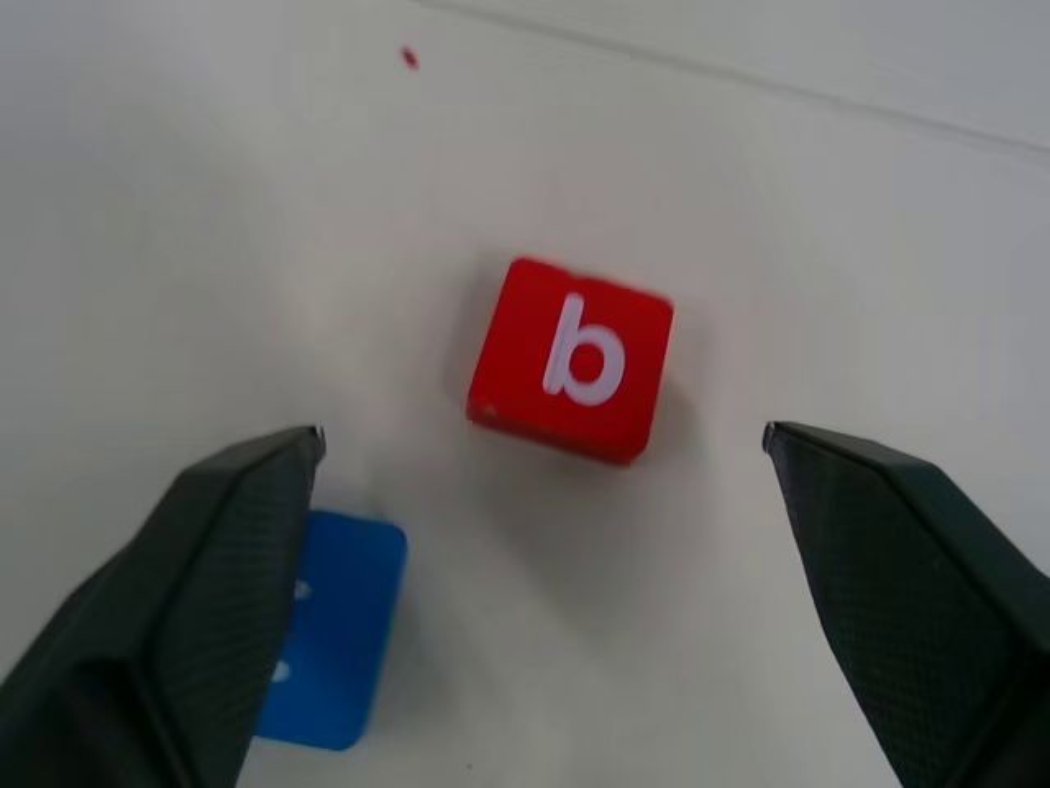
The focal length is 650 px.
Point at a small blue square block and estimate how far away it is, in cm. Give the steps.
Position in the image: (351, 567)
Endpoints: (308, 744), (363, 521)
Size in the image = √((363 − 308)² + (744 − 521)²) = 230 px
True size ≈ 3.2 cm
Depth = focal length × true size ÷ size in the image = 650 × 3.2 ÷ 230 = 9.0 cm
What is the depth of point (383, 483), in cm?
11.7
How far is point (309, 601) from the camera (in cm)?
9.5
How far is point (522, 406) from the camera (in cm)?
11.2
